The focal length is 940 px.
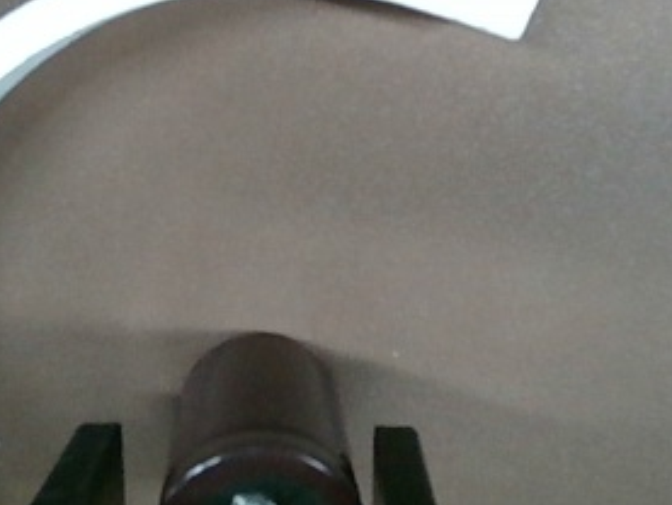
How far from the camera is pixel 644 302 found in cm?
17.7

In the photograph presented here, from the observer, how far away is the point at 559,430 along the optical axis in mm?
183

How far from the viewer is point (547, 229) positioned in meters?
0.172

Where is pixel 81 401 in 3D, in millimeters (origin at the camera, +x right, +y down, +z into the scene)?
(-46, 27, 173)

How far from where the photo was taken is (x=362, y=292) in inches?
6.79

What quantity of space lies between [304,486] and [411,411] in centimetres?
5.0

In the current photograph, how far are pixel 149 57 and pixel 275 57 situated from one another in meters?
0.022

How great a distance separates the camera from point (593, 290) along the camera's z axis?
176 millimetres

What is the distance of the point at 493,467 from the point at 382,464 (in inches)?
1.59

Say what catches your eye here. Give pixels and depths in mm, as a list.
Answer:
- capacitor (260,494): 133 mm

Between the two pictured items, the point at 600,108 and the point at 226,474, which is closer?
the point at 226,474

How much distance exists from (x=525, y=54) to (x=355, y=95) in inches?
1.21

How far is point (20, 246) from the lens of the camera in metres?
0.165

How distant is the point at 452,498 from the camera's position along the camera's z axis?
0.185m

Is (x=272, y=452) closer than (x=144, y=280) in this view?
Yes

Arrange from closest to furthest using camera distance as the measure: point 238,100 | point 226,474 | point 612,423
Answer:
point 226,474 → point 238,100 → point 612,423

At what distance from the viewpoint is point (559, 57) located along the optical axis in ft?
0.537

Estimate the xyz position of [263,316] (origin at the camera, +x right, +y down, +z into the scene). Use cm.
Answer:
(-1.3, 1.1, 17.2)
